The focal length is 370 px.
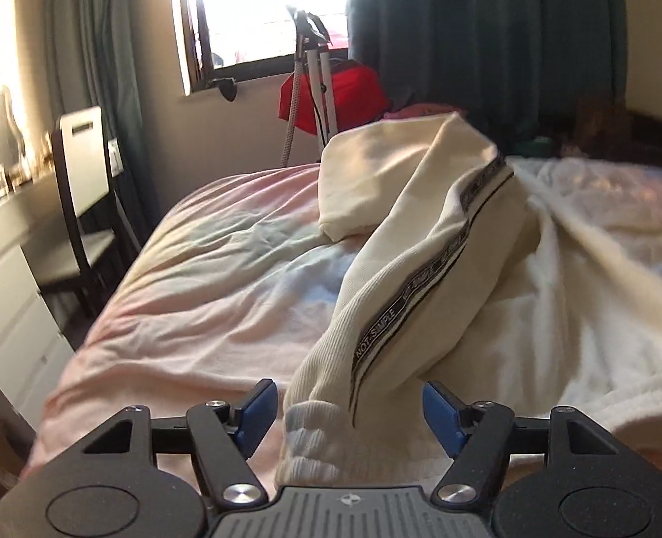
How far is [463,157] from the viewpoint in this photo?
44.2 centimetres

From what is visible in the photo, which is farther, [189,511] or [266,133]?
[266,133]

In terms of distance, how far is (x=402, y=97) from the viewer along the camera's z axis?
1480mm

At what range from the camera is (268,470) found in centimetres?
19.9

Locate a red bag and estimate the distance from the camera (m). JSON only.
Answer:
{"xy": [344, 94], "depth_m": 1.267}

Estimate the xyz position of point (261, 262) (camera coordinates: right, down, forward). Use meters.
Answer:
(-0.081, -0.009, 0.424)

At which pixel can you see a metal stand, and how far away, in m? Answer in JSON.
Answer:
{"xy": [317, 74], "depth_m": 1.057}

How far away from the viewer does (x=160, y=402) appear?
0.810 ft

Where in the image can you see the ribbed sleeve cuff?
(314, 443)

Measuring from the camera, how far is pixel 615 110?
126.0cm

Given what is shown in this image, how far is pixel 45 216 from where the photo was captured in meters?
0.962

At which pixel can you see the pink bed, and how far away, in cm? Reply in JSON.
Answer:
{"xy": [191, 271], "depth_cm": 41.9}

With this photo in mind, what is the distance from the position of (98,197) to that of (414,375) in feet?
4.573

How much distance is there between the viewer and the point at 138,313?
1.205 feet

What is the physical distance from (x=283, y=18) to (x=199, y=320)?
1.718 m

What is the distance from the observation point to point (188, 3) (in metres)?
1.388

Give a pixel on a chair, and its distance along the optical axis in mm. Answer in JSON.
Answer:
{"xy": [83, 202], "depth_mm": 1080}

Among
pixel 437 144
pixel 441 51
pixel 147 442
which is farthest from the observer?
pixel 441 51

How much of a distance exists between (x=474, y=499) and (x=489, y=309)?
264 millimetres

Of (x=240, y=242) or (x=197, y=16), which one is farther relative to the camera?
(x=197, y=16)

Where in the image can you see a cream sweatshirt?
(447, 232)

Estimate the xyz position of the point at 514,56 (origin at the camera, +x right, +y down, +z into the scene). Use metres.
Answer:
(0.865, -1.062, 1.408)

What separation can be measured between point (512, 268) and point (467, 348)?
0.373ft
